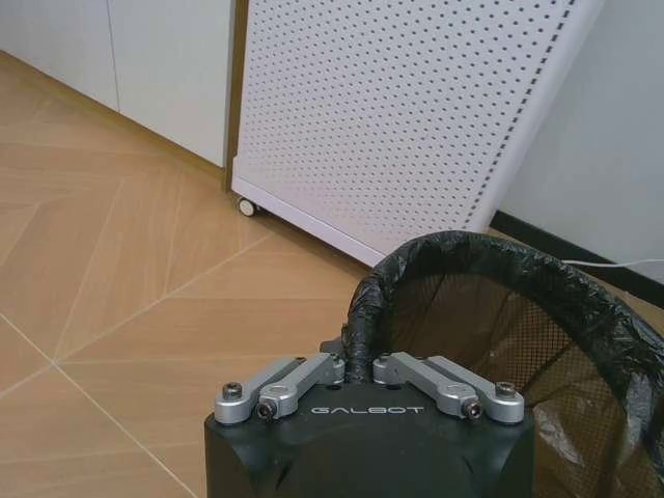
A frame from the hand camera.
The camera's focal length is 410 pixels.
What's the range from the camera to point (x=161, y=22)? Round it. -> 91 centimeters
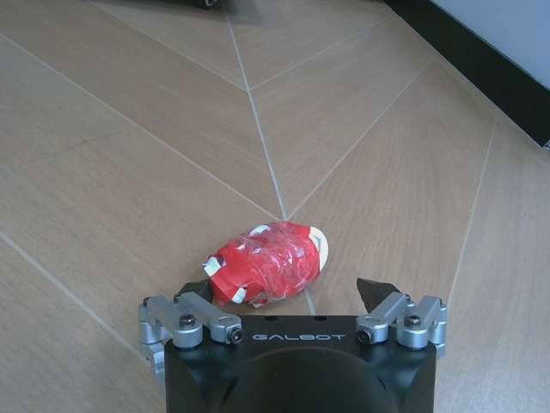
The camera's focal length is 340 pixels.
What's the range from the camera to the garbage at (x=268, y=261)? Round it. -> 19 centimeters
